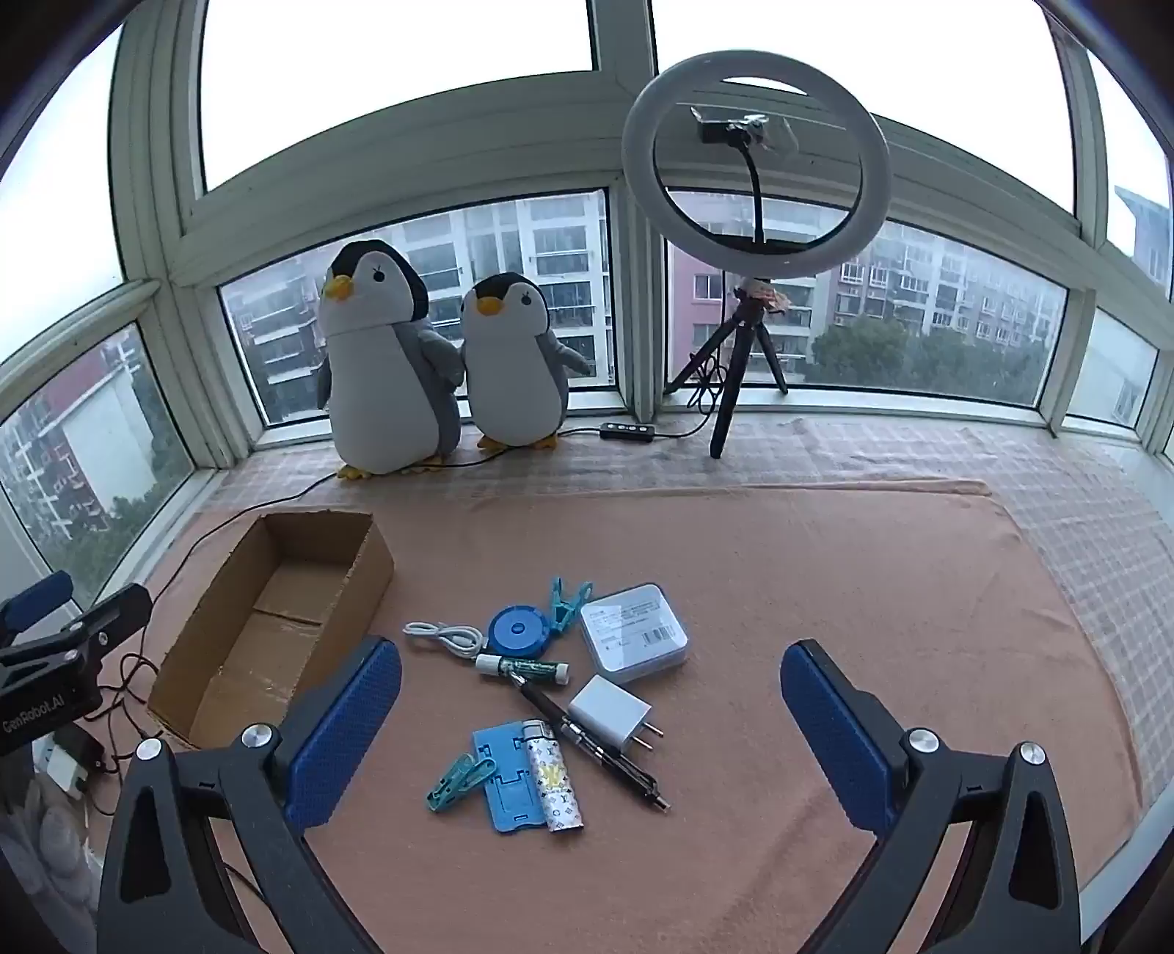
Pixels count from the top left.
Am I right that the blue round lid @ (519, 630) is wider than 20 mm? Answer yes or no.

yes

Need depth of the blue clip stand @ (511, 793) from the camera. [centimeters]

24.9 cm

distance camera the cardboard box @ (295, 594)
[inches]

15.3 in

